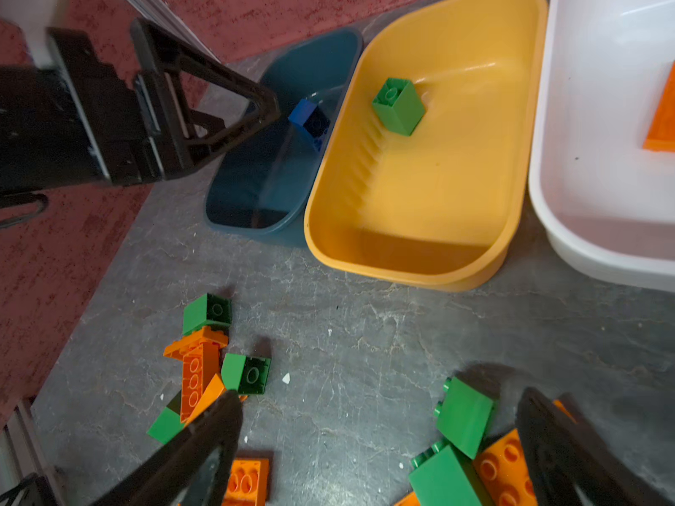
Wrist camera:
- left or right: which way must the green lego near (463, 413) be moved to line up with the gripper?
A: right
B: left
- B: left
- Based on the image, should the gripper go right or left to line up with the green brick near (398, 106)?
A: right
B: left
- A: right
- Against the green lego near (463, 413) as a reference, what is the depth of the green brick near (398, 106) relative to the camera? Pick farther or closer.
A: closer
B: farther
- B: farther
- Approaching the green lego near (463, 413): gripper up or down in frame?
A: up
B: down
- B: down
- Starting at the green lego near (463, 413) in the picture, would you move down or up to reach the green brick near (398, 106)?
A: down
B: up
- B: up
